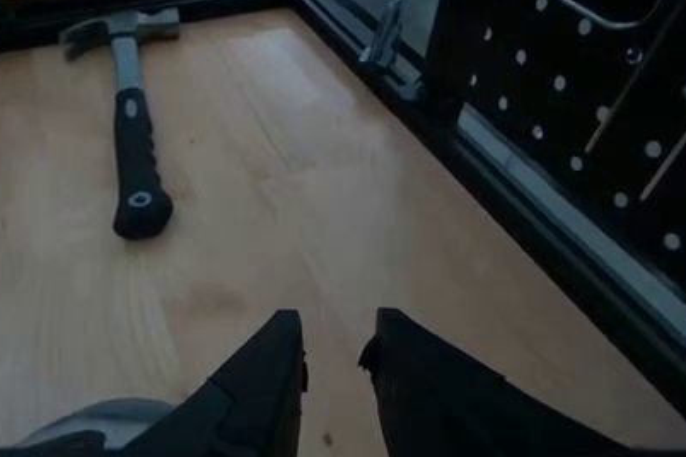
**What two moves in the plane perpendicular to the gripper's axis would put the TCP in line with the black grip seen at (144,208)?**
left 3.6 in, down 1.8 in

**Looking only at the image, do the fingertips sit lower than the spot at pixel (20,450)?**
no

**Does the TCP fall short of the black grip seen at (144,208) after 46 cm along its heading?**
no

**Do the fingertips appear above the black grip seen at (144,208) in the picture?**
no

